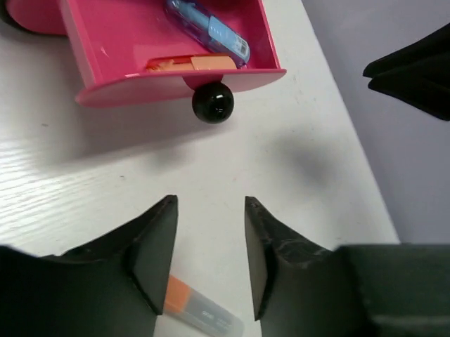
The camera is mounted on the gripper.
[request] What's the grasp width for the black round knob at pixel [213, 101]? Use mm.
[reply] 29
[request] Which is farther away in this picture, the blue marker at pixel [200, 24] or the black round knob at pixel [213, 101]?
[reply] blue marker
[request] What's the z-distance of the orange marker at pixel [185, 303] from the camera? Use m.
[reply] 0.219
